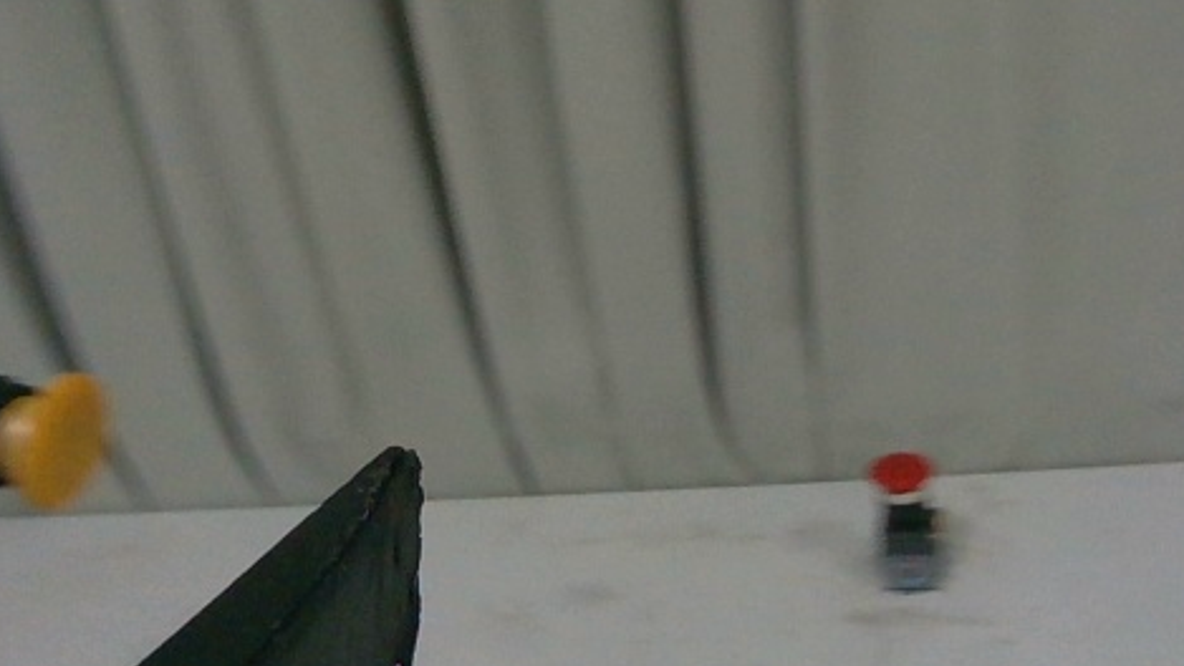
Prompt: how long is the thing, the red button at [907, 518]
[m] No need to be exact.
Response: 0.08

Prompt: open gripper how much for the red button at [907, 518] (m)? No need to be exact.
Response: 0.04

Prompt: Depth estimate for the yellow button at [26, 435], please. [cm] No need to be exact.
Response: 28

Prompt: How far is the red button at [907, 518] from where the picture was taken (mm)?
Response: 580

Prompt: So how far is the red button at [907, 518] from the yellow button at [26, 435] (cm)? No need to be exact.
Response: 44

